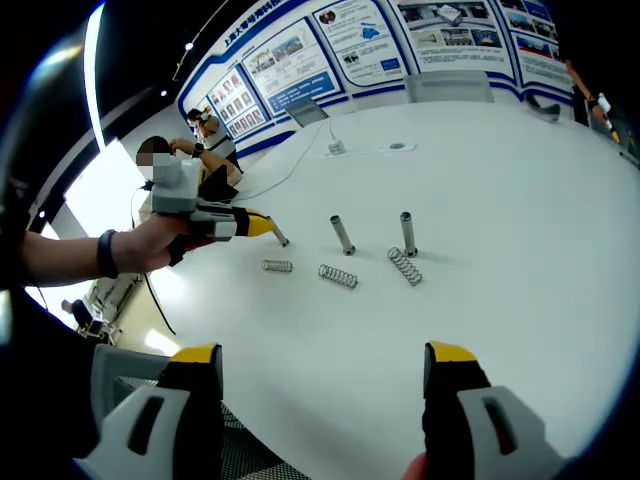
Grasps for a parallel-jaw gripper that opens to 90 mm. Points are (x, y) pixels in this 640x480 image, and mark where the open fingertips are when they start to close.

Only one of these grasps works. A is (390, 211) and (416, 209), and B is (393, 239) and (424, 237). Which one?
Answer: B

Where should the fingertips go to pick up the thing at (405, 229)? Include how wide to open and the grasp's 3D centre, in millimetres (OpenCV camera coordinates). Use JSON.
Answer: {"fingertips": [[388, 231], [427, 246]], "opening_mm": 51, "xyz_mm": [89, -10, 214]}

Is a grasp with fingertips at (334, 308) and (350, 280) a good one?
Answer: No

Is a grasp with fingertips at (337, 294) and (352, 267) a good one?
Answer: Yes

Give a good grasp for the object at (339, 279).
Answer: [[312, 266], [368, 290]]

